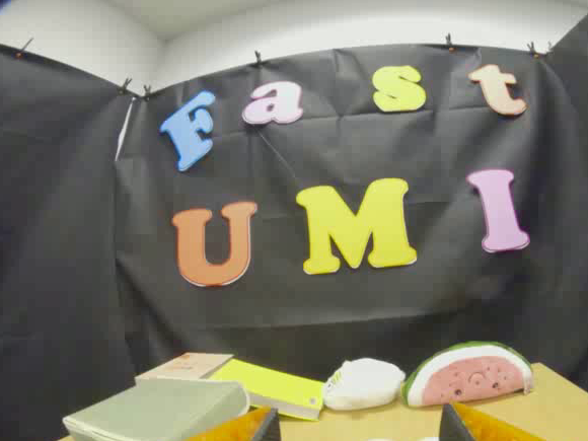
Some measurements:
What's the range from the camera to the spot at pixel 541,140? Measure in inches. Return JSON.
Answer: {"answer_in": 32.5}
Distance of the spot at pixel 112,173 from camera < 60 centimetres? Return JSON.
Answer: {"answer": false}
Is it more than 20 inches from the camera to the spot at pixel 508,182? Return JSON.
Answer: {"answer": true}
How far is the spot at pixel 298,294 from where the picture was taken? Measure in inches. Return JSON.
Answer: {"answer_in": 37.4}
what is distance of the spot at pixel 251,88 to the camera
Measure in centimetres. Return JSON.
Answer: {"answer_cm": 118.4}
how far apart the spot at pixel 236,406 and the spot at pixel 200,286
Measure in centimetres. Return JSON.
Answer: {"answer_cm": 64.1}
